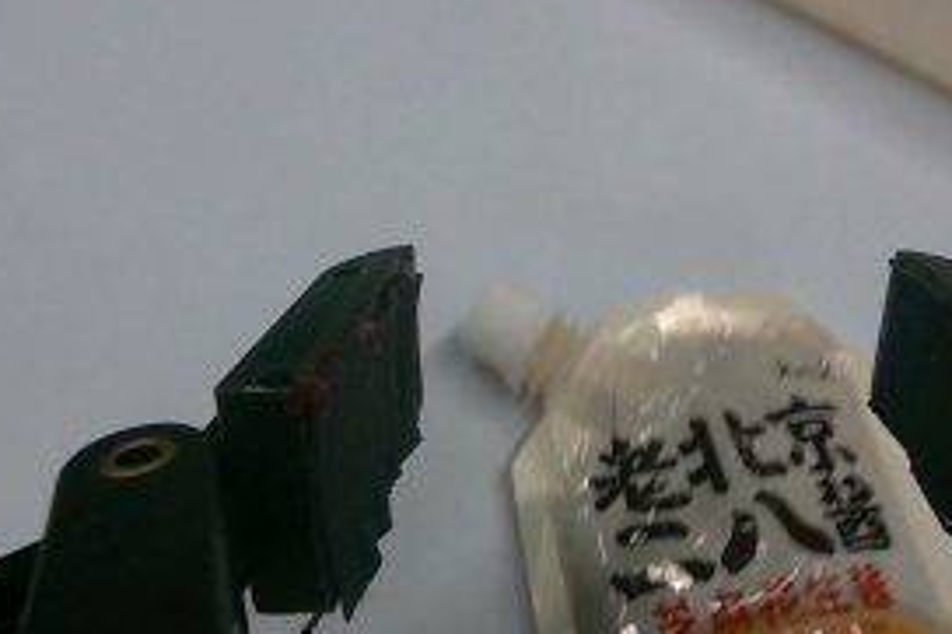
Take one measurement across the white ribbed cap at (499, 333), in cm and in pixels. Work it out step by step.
Actual size ≈ 1.8 cm
Endpoints: (467, 317), (529, 349)
Apparent size = √((529 − 467)² + (349 − 317)²) = 70 px
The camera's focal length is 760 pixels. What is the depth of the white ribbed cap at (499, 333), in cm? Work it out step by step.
Depth = focal length × actual size / apparent size = 760 × 1.8 / 70 = 19.5 cm
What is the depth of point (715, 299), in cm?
19.8
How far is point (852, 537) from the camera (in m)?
0.147
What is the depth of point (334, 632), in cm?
14.4
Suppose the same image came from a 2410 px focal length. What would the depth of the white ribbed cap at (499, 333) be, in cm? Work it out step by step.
Depth = focal length × actual size / apparent size = 2410 × 1.8 / 70 = 62.0 cm
